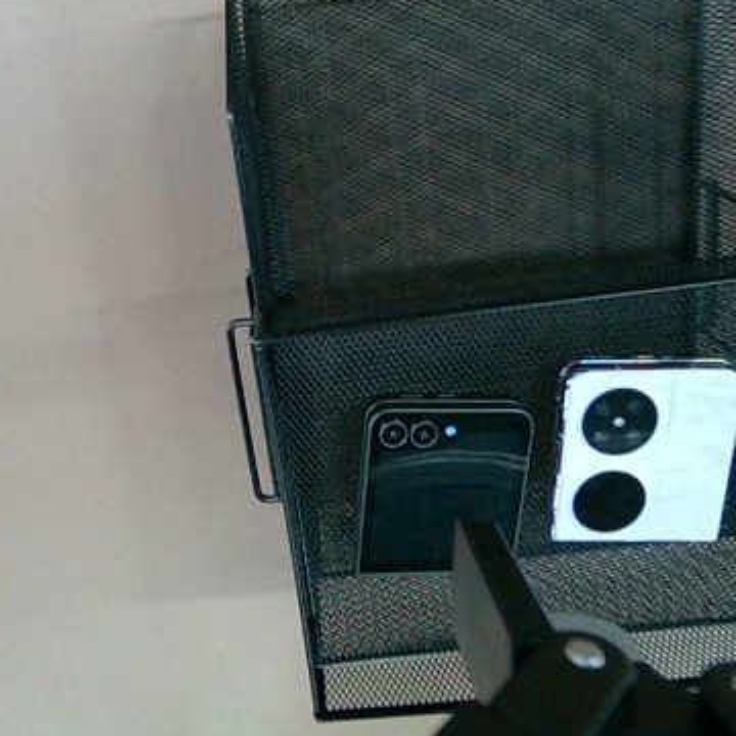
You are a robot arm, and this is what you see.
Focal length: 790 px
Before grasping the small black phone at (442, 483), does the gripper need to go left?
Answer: No.
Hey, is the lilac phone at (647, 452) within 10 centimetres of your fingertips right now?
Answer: No.
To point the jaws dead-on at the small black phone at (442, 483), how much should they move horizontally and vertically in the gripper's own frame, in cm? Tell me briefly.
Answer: Go 8.1 centimetres to the right and 6.0 centimetres down.
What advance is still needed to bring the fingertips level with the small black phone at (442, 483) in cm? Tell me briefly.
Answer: About 17.0 centimetres, forward only.
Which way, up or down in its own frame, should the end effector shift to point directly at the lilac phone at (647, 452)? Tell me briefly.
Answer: Shift down.
